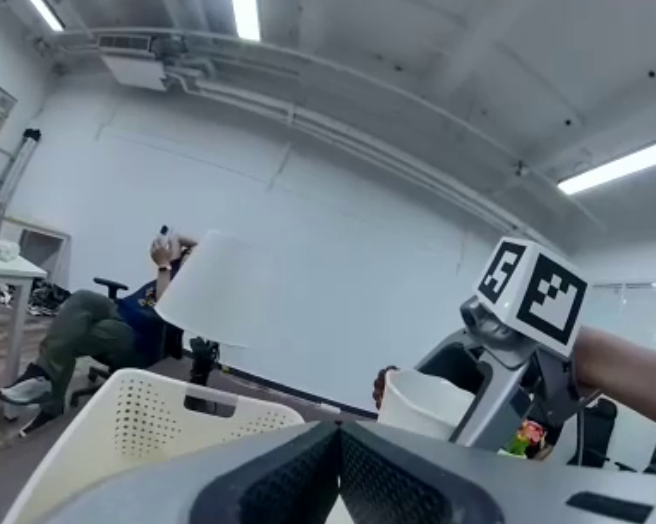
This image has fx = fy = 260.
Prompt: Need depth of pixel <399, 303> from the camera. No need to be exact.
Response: Around 284 cm.

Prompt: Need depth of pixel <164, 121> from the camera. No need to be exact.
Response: Around 282 cm.

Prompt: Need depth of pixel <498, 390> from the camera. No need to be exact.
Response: Around 15 cm.

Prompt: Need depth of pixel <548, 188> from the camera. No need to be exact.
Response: Around 270 cm.

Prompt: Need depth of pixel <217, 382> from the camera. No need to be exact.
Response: Around 63 cm.

